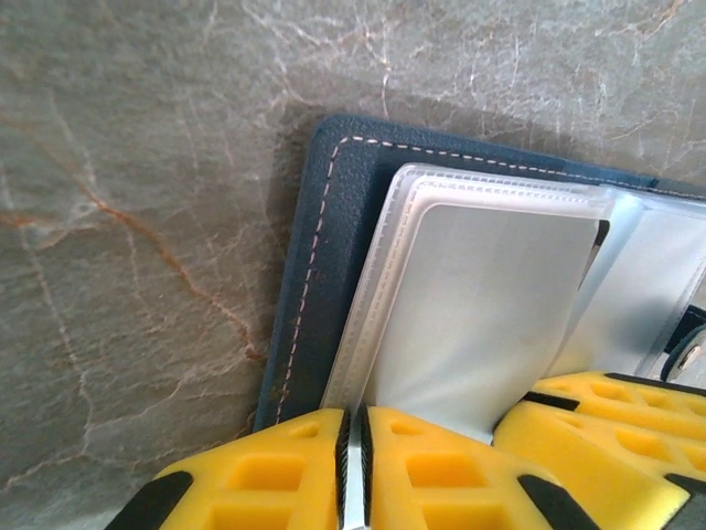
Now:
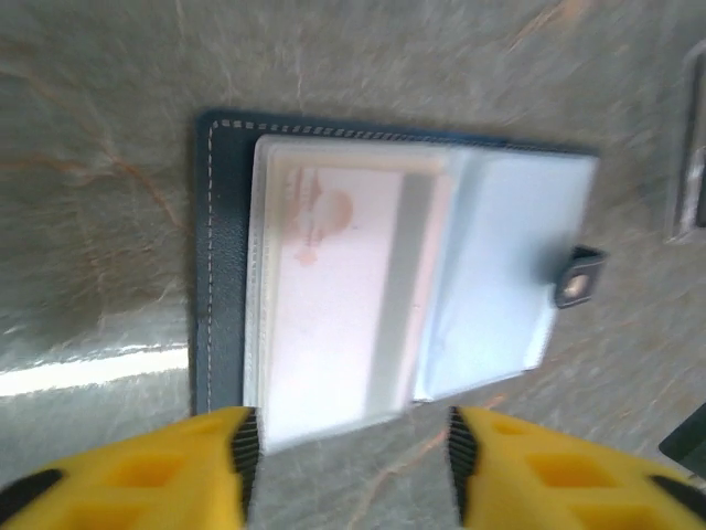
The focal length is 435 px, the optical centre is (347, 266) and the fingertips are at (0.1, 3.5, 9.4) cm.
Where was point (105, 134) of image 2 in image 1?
[87, 166]
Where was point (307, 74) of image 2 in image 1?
[397, 66]
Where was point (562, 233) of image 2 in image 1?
[673, 297]
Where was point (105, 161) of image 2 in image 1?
[86, 208]
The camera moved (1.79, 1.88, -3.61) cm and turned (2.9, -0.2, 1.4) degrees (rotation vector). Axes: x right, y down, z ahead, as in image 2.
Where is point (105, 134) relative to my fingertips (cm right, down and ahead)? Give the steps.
Same point in image 1: (87, 166)
Lens distortion: small
With the camera's turn undone = (87, 166) rotated by (-2.9, 0.2, -1.4) degrees = (90, 195)
Disparity in y = 195 − 134 = 61 px
Pixels from centre = 195 − 266 = -71 px
Depth = (focal length × move down − pixels from centre × move ahead) / disparity = (435 × 1.88 − (-71) × (-3.61)) / 61 = (817.8 − 256.31) / 61 = 561.49 / 61 = 9.2 cm
Right of the camera = (x − centre x) × depth / focal length = (105 − 347) × 9.2 / 435 = -5.1 cm
Down from the camera = (y − centre y) × depth / focal length = (134 − 266) × 9.2 / 435 = -2.8 cm
From the fingertips = (right, down, depth) − fingertips = (-5.1, -2.8, 9.2) − (0.1, 3.5, 9.4) = (-5.2, -6.3, -0.2) cm
Would closing now pinch that exact spot? no
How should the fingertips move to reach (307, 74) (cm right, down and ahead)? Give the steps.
Same point in image 1: (397, 66)
Lens distortion: small
With the camera's turn undone = (397, 66) rotated by (-2.9, 0.2, -1.4) degrees = (393, 91)
Disparity in x = 393 − 307 = 86 px
Pixels from centre = 393 − 347 = 46 px
Depth = (focal length × move right − pixels from centre × move ahead) / disparity = (435 × 1.79 − 46 × (-3.61)) / 86 = (778.65 − (-166.06)) / 86 = 944.71 / 86 = 11.0 cm
Right of the camera = (x − centre x) × depth / focal length = (307 − 347) × 11.0 / 435 = -1.0 cm
Down from the camera = (y − centre y) × depth / focal length = (74 − 266) × 11.0 / 435 = -4.9 cm
From the fingertips = (right, down, depth) − fingertips = (-1.0, -4.9, 11.0) − (0.1, 3.5, 9.4) = (-1.1, -8.4, 1.6) cm
Would closing now pinch that exact spot? no
